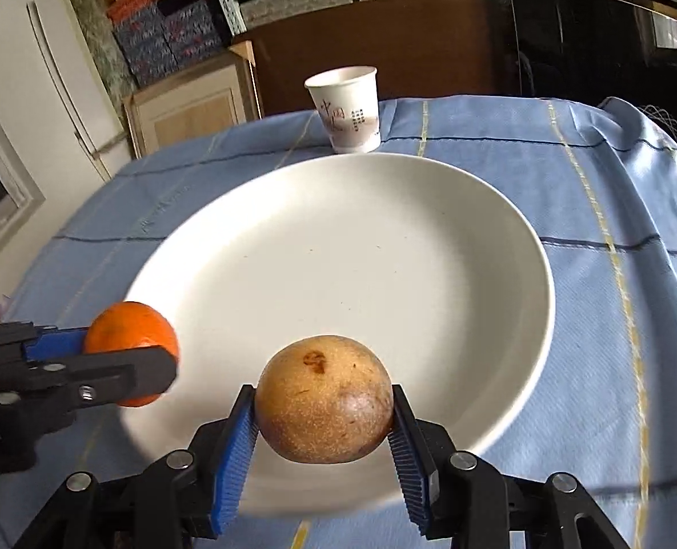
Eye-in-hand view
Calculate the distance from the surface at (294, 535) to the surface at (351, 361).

3.6in

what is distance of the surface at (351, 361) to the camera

4.1in

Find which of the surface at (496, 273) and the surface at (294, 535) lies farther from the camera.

the surface at (496, 273)

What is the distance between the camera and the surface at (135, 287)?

8.5in

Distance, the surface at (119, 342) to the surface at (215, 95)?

49.7in

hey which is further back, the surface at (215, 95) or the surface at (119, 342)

the surface at (215, 95)

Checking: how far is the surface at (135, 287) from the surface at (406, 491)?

8.5in

